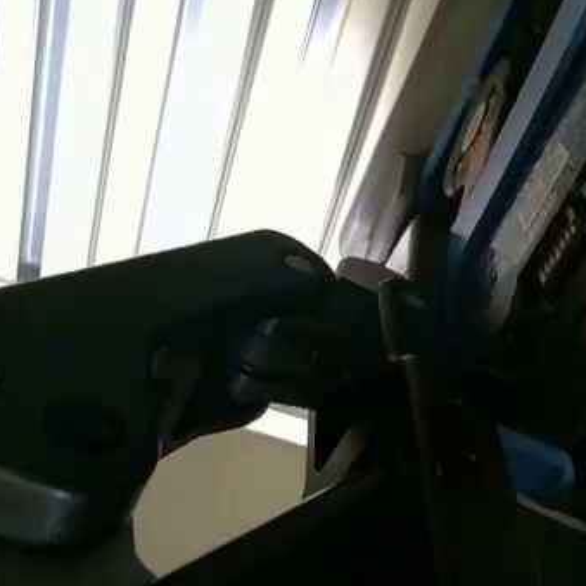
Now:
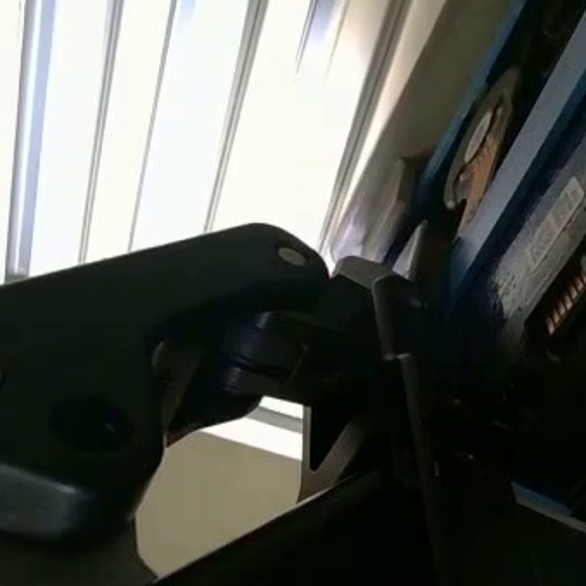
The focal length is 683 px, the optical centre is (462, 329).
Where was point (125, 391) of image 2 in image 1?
on the gripper
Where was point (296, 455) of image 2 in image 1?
[305, 441]
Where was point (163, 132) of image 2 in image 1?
[173, 121]
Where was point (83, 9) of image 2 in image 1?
[95, 2]
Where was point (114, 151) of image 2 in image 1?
[126, 141]
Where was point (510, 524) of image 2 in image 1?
on the gripper
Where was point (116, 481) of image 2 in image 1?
on the gripper
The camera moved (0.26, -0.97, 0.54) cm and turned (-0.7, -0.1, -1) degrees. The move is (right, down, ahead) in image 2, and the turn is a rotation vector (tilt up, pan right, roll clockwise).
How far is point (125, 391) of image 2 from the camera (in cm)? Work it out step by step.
Same point in image 1: it moves with the camera, so can't triangulate
Depth by eye: about 7.0 cm
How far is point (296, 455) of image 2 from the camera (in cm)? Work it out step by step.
Same point in image 1: (305, 441)
Lens distortion: small
Corrected for the turn = (305, 441) rotated by (0.7, 0.1, 1) degrees = (305, 430)
Shift in y = 430 - 455 = -25 px
Pixels from centre = 430 - 329 = 101 px
Depth = (focal length * move down - pixels from centre * move ahead) / shift = (683 * (-0.97) - 101 * 0.54) / (-25) = (-662.51 - 54.54) / (-25) = -717.05 / (-25) = 28.7 cm
